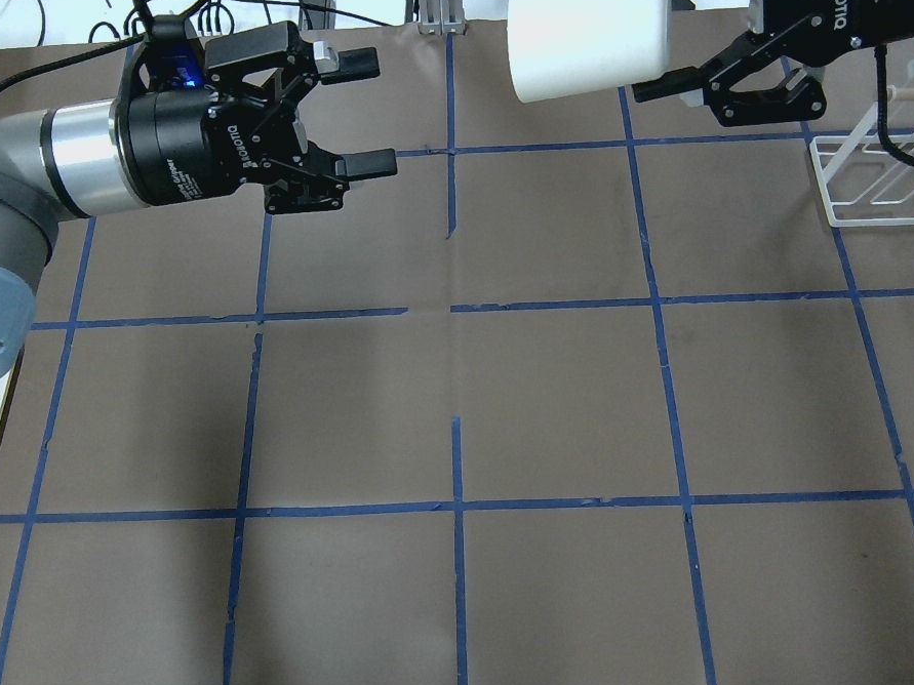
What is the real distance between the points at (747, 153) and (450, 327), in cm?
46.5
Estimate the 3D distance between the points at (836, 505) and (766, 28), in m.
0.575
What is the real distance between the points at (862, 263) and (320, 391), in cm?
67.8
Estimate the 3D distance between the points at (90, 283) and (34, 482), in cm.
25.7
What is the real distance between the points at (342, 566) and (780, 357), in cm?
55.2
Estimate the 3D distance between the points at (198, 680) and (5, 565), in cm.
25.7
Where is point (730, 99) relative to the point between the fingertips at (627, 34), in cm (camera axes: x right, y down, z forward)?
6.3, 3.5, 0.8
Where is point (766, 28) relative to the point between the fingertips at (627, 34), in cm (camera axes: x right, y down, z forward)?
7.0, 0.5, -2.1
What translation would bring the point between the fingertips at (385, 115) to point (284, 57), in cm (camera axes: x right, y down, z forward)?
-5.5, -1.5, -6.7
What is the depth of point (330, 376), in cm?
85.9
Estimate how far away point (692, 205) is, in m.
0.927
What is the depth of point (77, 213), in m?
0.485
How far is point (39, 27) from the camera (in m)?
1.234
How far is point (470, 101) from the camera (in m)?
1.010
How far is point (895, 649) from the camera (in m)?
0.708
